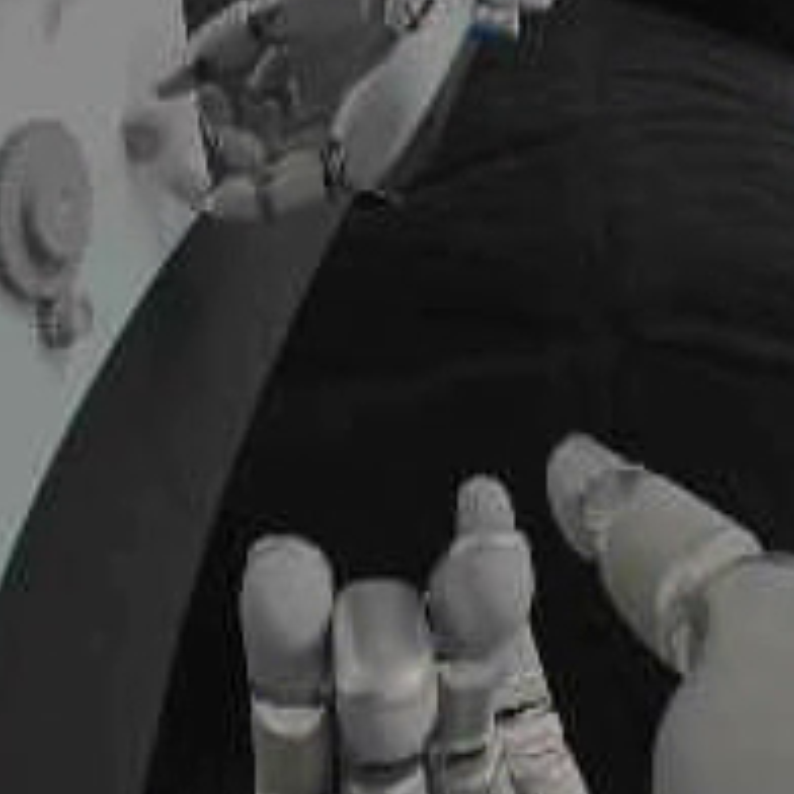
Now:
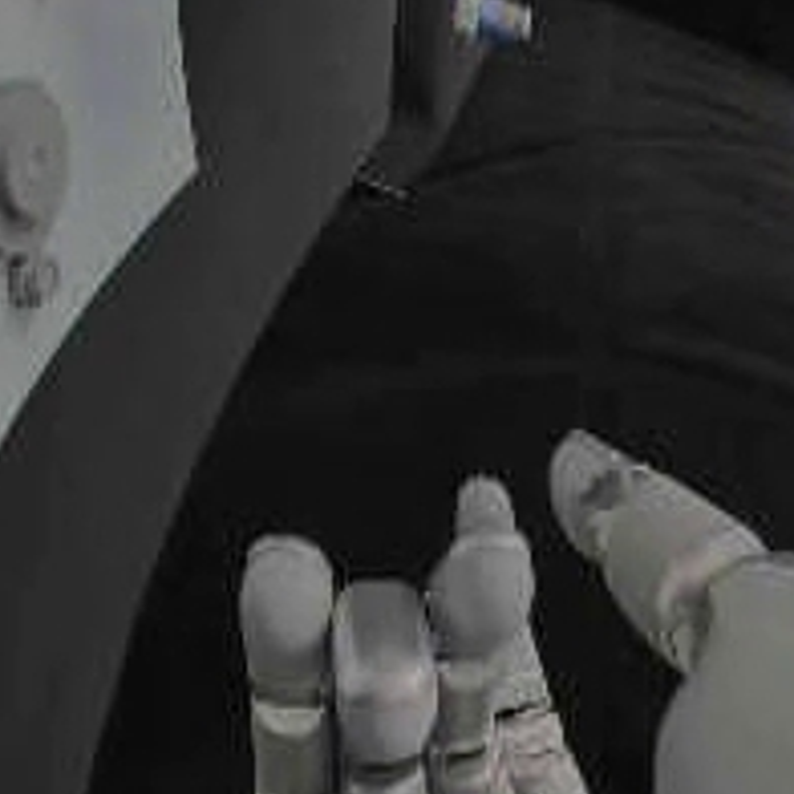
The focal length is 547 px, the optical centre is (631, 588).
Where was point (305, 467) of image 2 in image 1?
[323, 477]
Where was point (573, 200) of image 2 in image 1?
[570, 193]
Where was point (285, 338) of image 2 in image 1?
[294, 351]
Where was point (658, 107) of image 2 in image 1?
[648, 92]
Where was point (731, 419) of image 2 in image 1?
[737, 399]
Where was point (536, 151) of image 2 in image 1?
[530, 147]
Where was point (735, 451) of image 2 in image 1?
[743, 431]
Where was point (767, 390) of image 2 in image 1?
[771, 369]
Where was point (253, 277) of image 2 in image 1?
[269, 296]
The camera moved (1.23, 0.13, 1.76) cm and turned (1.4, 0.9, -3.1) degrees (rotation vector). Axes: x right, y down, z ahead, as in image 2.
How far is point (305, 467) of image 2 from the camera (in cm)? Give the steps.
Match in image 1: (323, 477)
Lens distortion: too large to triangulate
Estimated depth ≈ 67.1 cm
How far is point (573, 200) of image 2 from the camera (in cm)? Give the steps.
Match in image 1: (570, 193)
Lens distortion: too large to triangulate
Estimated depth ≈ 112.1 cm
